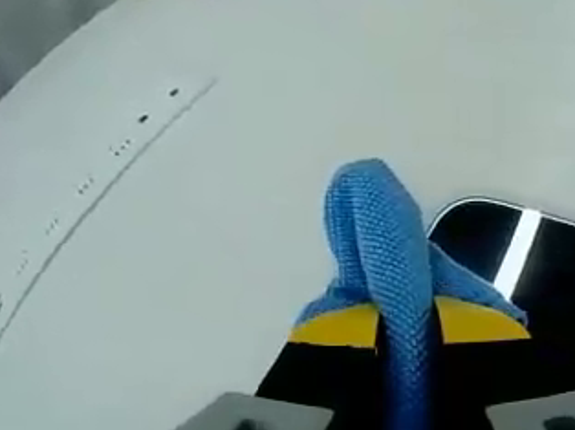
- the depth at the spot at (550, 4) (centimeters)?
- ~21.0 cm
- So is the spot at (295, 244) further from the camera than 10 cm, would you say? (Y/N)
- Y
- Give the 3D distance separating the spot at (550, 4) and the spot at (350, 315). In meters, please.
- ~0.279 m
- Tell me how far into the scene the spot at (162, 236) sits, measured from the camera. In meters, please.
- ~0.210 m
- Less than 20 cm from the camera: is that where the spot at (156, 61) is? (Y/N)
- N
